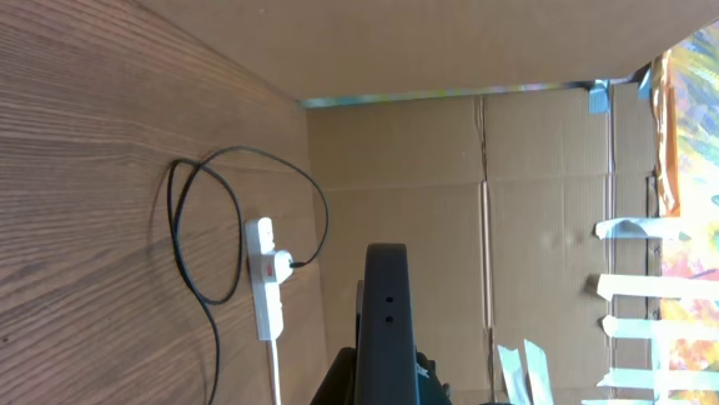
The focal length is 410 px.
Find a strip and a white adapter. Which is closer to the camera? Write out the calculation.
Strip: at (617, 285), depth ~ 100.1 cm
White adapter: at (270, 269), depth ~ 64.9 cm
Depths: 64.9 < 100.1
Closer to the camera: white adapter
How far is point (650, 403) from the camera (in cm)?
102.5
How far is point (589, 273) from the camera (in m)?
1.003
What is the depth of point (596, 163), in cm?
97.6
